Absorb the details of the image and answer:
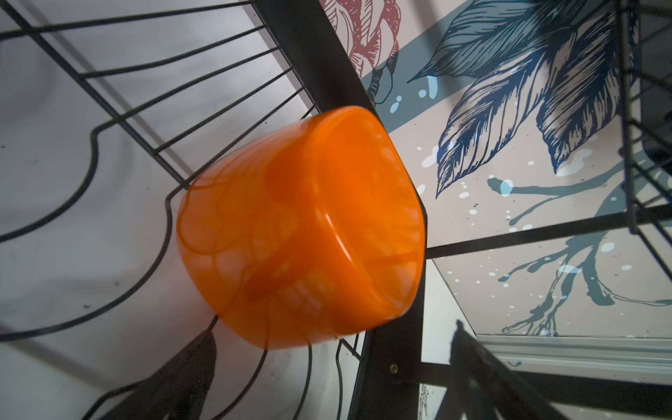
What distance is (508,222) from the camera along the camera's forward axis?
1.345 feet

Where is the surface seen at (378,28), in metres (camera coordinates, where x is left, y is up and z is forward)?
(-0.056, 0.214, 0.304)

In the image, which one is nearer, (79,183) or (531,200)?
(79,183)

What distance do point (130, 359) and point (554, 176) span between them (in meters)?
0.490

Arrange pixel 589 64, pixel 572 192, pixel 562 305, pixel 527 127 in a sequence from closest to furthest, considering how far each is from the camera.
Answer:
pixel 589 64 → pixel 527 127 → pixel 572 192 → pixel 562 305

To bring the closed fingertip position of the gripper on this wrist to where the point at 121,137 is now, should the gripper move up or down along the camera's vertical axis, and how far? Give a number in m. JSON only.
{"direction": "up", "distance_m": 0.083}

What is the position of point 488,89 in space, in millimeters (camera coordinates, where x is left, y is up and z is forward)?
(-201, 143, 309)

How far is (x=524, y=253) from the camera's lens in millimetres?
436

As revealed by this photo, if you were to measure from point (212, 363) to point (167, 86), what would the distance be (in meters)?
0.143

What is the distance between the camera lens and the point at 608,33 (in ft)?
0.817

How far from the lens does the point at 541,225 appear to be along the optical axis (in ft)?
1.292

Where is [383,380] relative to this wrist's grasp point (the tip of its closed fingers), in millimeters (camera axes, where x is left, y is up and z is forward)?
(-35, -64, 71)

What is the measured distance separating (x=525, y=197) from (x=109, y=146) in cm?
49.0

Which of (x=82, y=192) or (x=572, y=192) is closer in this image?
(x=82, y=192)

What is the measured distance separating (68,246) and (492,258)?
56.3 centimetres

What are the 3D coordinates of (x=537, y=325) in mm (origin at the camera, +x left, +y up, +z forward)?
(-450, -247, 522)

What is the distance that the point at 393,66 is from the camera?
0.323 m

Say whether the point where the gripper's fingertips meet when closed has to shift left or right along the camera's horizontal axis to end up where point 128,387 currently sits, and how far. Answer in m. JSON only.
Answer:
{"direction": "left", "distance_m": 0.087}

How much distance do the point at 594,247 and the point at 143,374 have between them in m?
0.584

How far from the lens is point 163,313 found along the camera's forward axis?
0.115 meters

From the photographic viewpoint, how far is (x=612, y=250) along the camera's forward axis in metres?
0.380

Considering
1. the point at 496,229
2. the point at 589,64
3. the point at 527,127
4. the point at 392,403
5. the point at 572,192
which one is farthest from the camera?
the point at 496,229

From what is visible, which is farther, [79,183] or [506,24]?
[506,24]

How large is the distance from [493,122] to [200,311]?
1.286 feet

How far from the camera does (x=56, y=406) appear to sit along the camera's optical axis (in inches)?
3.35

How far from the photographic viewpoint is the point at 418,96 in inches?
13.26

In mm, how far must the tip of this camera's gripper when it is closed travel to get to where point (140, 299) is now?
91
